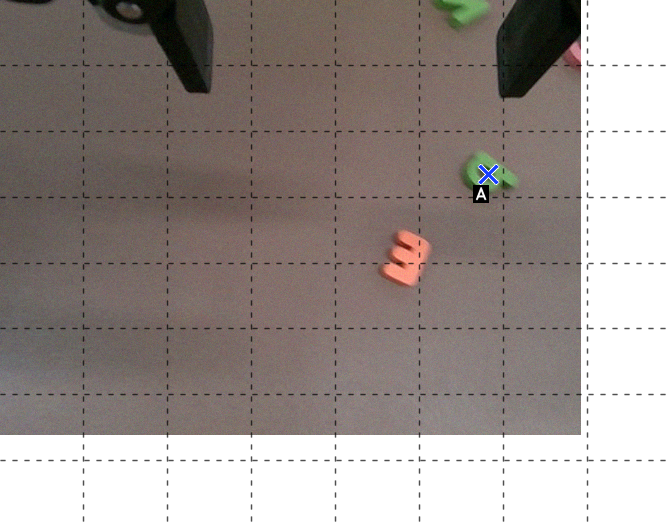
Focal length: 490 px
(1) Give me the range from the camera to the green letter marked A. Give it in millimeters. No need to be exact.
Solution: 325 mm
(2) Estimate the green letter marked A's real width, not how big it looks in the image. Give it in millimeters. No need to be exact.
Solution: 31 mm
